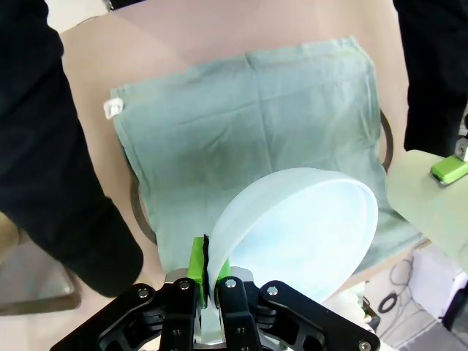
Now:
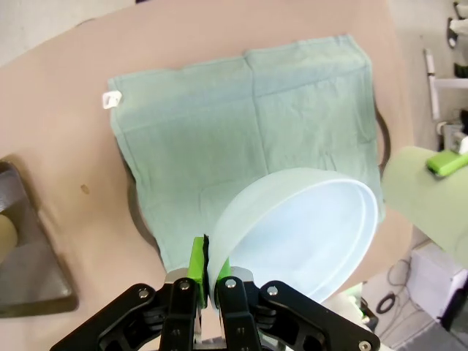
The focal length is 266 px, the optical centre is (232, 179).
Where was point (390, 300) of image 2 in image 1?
[392, 300]
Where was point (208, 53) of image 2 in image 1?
[211, 54]
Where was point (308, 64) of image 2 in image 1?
[313, 66]
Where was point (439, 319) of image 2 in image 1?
[441, 319]
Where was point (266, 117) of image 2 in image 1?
[270, 119]
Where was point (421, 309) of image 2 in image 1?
[423, 309]
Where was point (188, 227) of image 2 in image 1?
[190, 229]
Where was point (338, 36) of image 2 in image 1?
[342, 38]
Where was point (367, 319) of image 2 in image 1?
[369, 319]
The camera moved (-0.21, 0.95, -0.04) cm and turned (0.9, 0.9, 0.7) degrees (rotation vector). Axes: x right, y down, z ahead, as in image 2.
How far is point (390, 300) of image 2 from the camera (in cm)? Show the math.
Same point in image 1: (392, 300)
Lens distortion: too large to triangulate
Estimated depth ≈ 186.7 cm
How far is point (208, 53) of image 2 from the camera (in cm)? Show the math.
Same point in image 1: (211, 54)
Lens distortion: too large to triangulate
Estimated depth ≈ 34.4 cm
